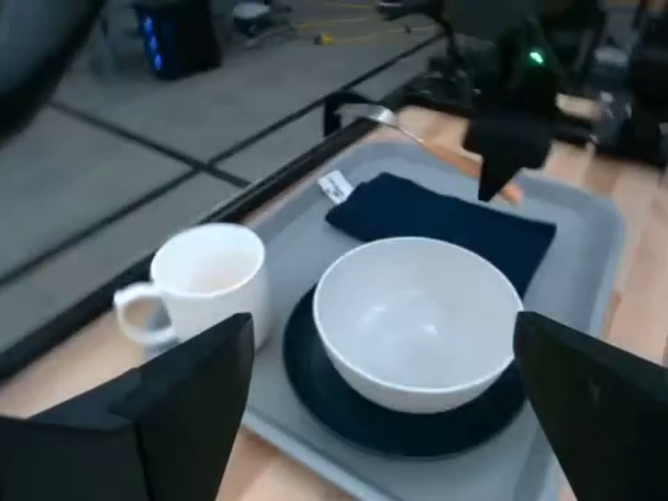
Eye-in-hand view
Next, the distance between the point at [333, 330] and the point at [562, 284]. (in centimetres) Approx. 26 cm
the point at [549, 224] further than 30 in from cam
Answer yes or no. No
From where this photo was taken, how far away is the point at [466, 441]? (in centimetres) Approx. 29 cm
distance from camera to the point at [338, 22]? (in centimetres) Approx. 414 cm
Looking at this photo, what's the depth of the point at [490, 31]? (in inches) Approx. 12 in
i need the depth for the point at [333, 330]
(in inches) Approx. 13 in
